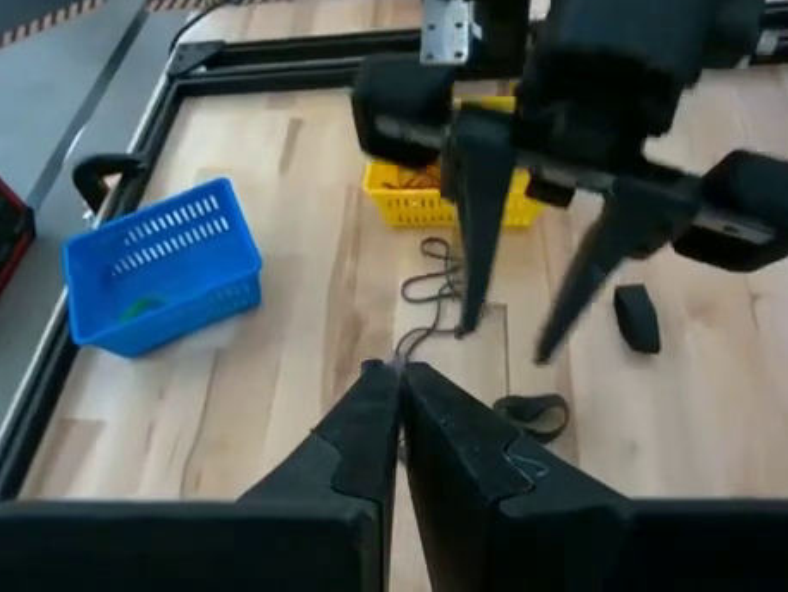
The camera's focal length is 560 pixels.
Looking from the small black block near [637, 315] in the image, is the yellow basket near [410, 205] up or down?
Up
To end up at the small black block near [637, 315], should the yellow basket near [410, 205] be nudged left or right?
Right
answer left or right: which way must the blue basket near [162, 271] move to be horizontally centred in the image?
Right
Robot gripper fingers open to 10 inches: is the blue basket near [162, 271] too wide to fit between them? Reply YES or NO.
NO
